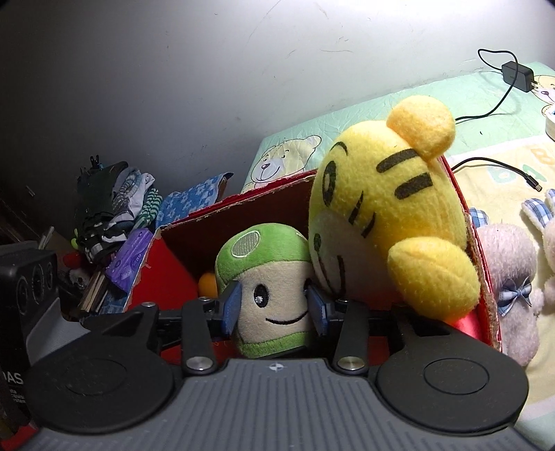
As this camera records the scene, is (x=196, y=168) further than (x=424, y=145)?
Yes

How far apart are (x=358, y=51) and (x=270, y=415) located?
22.36 inches

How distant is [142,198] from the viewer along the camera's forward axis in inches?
25.19

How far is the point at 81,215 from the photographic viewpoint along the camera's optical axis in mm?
583

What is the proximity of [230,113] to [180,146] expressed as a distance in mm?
199

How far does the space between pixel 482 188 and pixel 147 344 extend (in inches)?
13.43

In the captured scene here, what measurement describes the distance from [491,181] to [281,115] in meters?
0.473

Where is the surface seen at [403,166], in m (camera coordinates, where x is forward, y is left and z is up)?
(0.087, -0.047, 0.022)

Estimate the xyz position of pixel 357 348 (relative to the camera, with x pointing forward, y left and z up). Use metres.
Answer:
(0.063, -0.022, -0.034)

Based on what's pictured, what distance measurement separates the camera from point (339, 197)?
0.347 ft

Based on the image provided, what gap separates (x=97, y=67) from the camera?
19.26 inches

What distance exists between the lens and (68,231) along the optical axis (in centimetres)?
130.0

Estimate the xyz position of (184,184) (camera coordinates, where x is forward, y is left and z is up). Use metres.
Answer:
(0.812, 0.314, 0.135)

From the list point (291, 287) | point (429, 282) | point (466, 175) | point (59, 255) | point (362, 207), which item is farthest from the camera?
point (59, 255)

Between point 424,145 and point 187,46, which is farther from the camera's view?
point 187,46

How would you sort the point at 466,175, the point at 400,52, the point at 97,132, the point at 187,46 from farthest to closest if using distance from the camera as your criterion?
1. the point at 97,132
2. the point at 187,46
3. the point at 400,52
4. the point at 466,175

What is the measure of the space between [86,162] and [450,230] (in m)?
1.117

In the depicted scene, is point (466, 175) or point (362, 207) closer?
point (362, 207)

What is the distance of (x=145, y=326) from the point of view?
0.070m

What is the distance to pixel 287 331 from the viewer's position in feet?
0.403

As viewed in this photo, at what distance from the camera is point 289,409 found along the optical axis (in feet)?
0.137

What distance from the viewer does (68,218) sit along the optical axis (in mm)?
1185

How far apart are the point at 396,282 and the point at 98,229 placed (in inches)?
27.89
